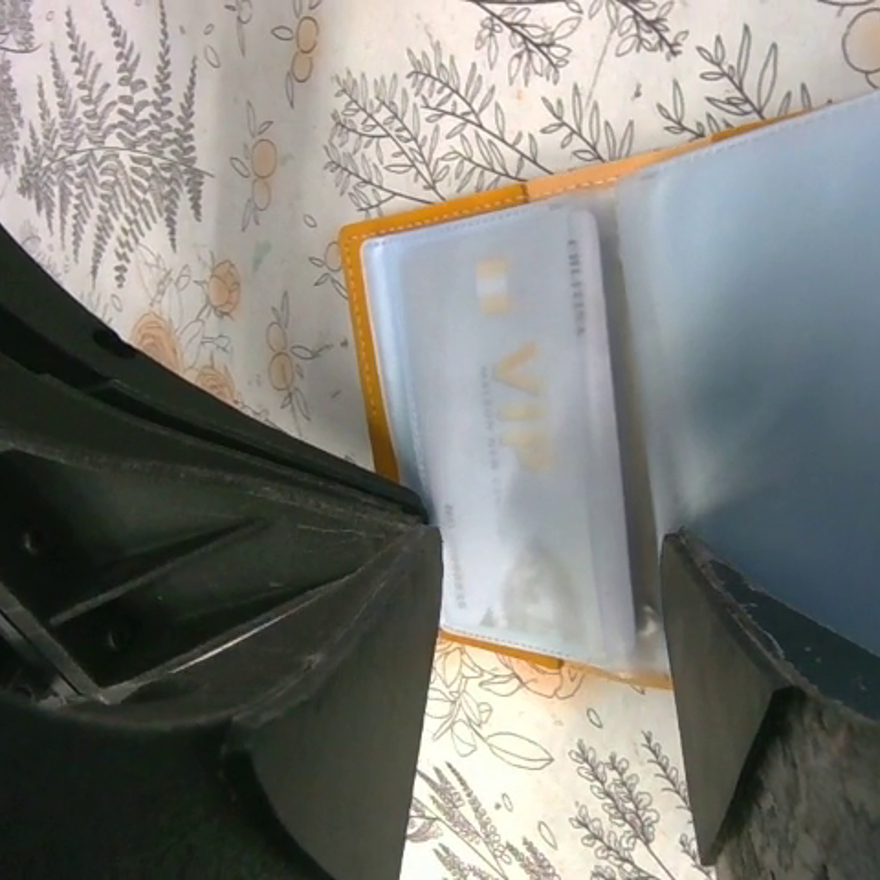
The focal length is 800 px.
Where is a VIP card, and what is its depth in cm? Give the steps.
Position in the image: (521, 406)
Endpoints: (474, 219), (536, 652)
Size in pixels = √((536 − 474)² + (652 − 219)²) = 437 px
Actual size ≈ 9.3 cm
Distance = focal length × actual size / size in pixels = 800 × 9.3 / 437 = 17.0 cm
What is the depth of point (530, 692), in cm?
18.6
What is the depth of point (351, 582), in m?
0.11
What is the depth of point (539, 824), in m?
0.19
